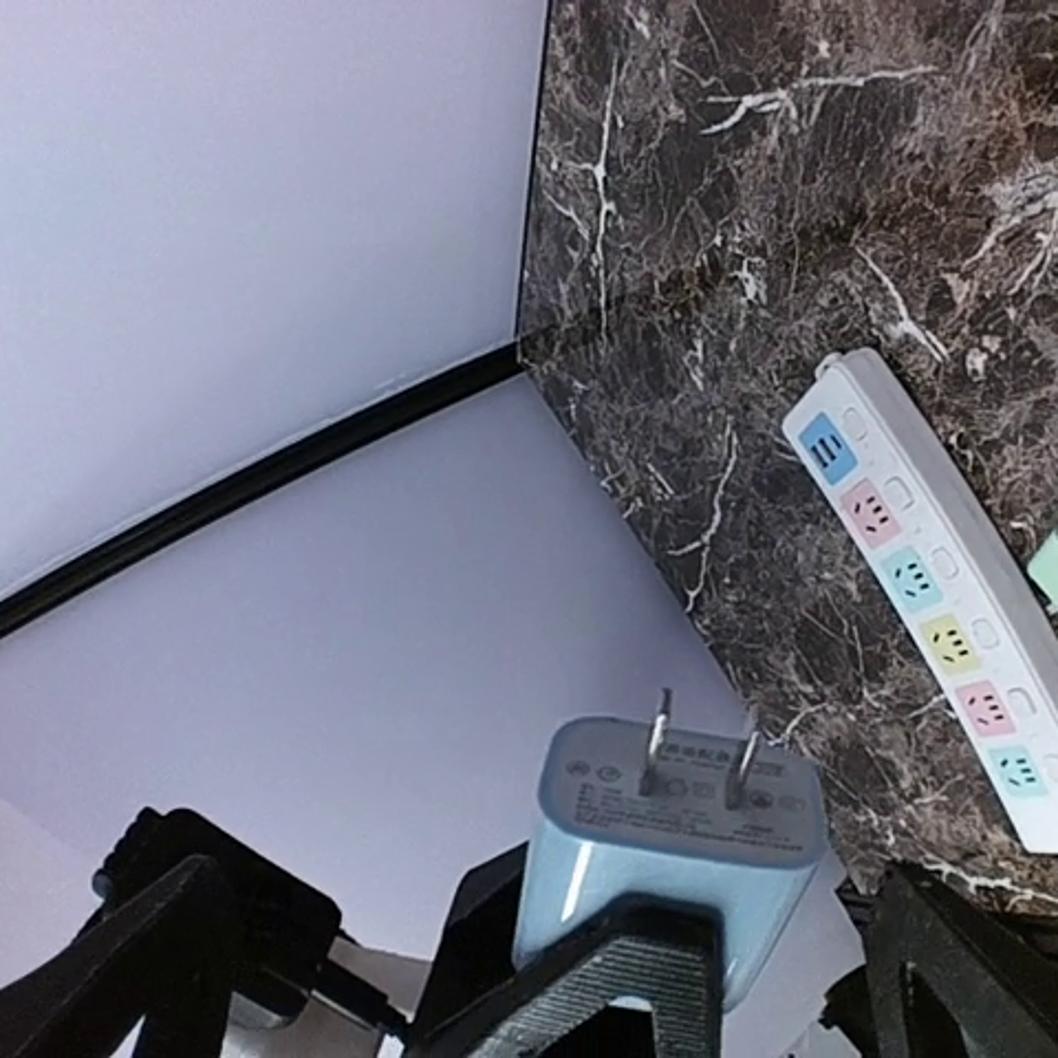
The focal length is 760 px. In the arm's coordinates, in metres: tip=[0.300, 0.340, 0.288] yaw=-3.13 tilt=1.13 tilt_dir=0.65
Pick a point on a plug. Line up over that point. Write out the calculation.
Plug: pixel (673, 847)
Where the gripper would land: (640, 863)
Gap right in the picture ≈ 0.001 m
Gap up in the picture ≈ 0.004 m
Picture right, in the arm's axes = (cos(yaw), sin(yaw)) = (cos(-3.13), sin(-3.13)) = (-1.000, -0.012)
Picture up, in the arm's axes = (-sin(yaw), cos(yaw)) = (0.012, -1.000)
Move = gap right × picture right + gap up × picture up = 0.001 × (-1.000, -0.012) + 0.004 × (0.012, -1.000) = (-0.001, -0.004) m
Goal = tip + move = (0.300, 0.340) + (-0.001, -0.004) = (0.299, 0.336) m
Length of the move = √((-0.001)² + (-0.004)²) = 0.004 m
Lined up already (within 0.02 m)? 0.004 < 0.02, so yes
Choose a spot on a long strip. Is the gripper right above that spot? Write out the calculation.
Long strip: pixel (959, 598)
Where the gripper would land: (640, 863)
Gap right in the picture ≈ -0.021 m, ignoring height (the point only appears right of the landing spot because of the viewpoint)
Gap up in the picture ≈ -0.205 m, ignoring height (the point only appears above the landing spot because of the viewpoint)
Picture right, in the arm's axes = (cos(yaw), sin(yaw)) = (cos(-3.13), sin(-3.13)) = (-1.000, -0.012)
Picture up, in the arm's axes = (-sin(yaw), cos(yaw)) = (0.012, -1.000)
Move = gap right × picture right + gap up × picture up = -0.021 × (-1.000, -0.012) + (-0.205) × (0.012, -1.000) = (0.019, 0.205) m
Goal = tip + move = (0.300, 0.340) + (0.019, 0.205) = (0.319, 0.545) m
Length of the move = √(0.019² + 0.205²) = 0.206 m
Lined up (within 0.02 m)? 0.206 ≥ 0.02, so no
